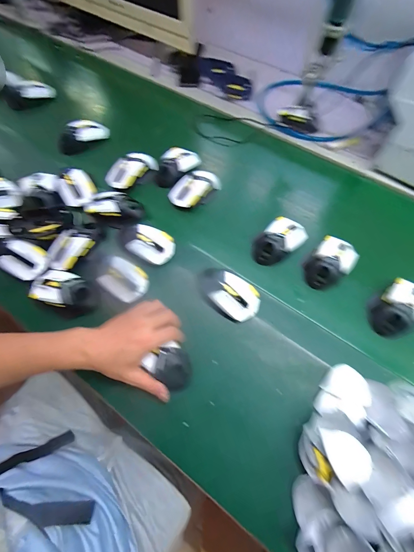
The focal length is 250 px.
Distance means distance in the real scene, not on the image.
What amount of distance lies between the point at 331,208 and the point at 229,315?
0.52 m

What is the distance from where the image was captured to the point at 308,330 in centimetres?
41.8

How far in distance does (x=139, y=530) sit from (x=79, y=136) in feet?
2.74

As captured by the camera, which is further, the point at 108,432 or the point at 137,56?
the point at 137,56

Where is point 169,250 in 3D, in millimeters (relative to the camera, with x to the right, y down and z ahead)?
(-72, -49, 477)

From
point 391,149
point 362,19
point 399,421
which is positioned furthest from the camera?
point 391,149

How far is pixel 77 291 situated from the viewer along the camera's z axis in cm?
44.4

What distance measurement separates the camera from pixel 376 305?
0.43m

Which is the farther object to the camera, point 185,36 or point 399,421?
point 185,36

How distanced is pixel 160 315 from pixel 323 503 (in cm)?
32.5

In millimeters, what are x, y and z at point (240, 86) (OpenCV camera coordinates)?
(97, -543, 700)

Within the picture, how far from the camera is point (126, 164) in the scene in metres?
0.57

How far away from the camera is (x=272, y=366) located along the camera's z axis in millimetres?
403

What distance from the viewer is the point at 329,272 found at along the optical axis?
45.0cm

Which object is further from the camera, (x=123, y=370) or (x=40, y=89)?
(x=40, y=89)

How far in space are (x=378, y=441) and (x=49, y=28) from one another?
5.442 feet

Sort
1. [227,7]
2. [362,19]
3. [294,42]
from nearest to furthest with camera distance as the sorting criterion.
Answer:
1. [362,19]
2. [227,7]
3. [294,42]

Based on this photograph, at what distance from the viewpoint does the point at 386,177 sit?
1.881 ft

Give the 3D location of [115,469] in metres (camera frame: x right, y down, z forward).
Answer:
(-0.161, 0.343, 0.445)

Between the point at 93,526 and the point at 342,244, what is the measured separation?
0.60 meters

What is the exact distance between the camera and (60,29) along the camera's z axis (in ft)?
3.24

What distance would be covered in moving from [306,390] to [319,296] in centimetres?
16.7

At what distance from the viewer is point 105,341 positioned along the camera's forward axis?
1.193 ft
